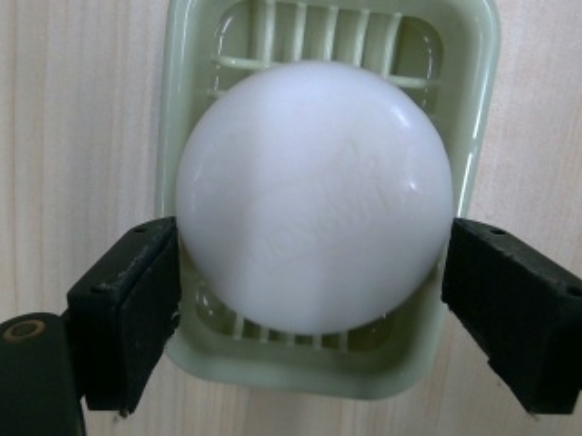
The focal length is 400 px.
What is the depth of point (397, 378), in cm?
11.7
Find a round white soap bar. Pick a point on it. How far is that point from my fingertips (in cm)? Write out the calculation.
Where the fingertips would meet: pixel (312, 244), depth: about 11.4 cm
Round white soap bar: pixel (313, 184), depth: about 8.7 cm
Forward = object depth - fingertip depth = 8.7 - 11.4 = -2.7 cm
Right of the fingertips: about -0.2 cm
Down from the fingertips: about -1.5 cm
Straight-line distance = sqrt(forward^2 + right^2 + down^2) = sqrt((-2.7)^2 + (-0.2)^2 + (-1.5)^2) = 3.1 cm
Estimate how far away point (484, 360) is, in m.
0.151
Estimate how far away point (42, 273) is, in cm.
15.2
